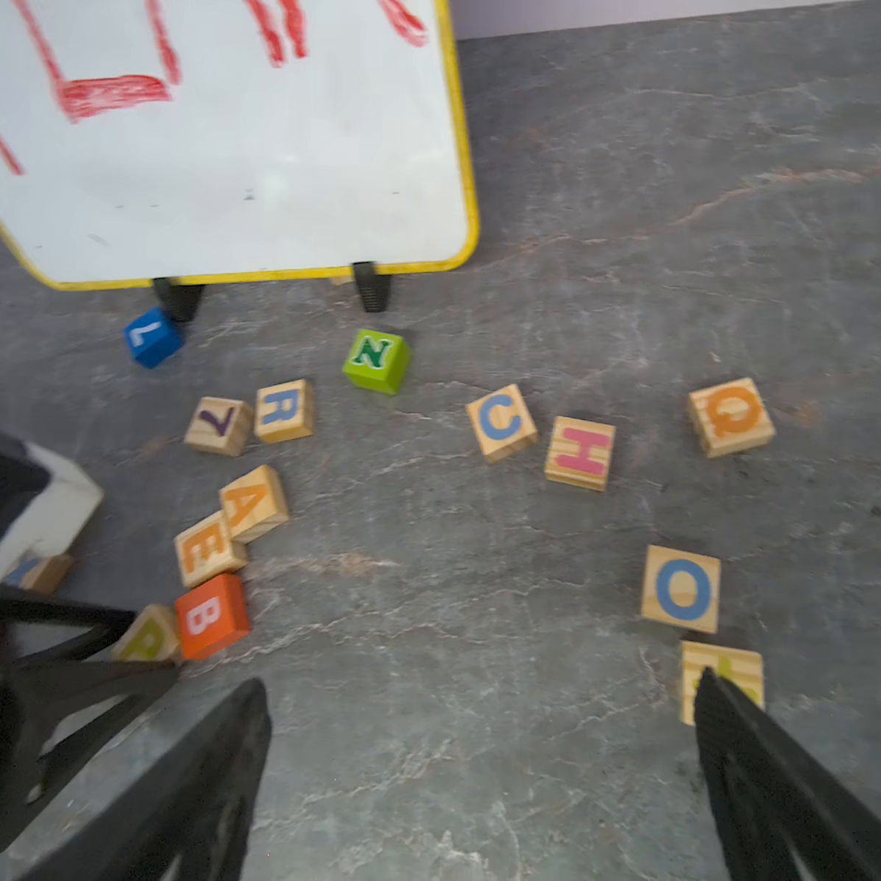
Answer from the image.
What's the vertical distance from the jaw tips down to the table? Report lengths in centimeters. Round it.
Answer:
14
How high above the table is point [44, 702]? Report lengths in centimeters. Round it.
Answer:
8
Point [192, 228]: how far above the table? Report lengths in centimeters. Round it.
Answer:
5
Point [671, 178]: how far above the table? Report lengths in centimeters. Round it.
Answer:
0
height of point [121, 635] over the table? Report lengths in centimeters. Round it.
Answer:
2
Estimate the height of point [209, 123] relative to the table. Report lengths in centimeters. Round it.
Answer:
10
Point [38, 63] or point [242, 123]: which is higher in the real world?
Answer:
point [38, 63]
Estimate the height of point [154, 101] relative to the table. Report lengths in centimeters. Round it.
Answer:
11
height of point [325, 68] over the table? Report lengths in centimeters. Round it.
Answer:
11
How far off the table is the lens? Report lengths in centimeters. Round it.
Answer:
25
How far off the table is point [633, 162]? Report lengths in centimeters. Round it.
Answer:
0
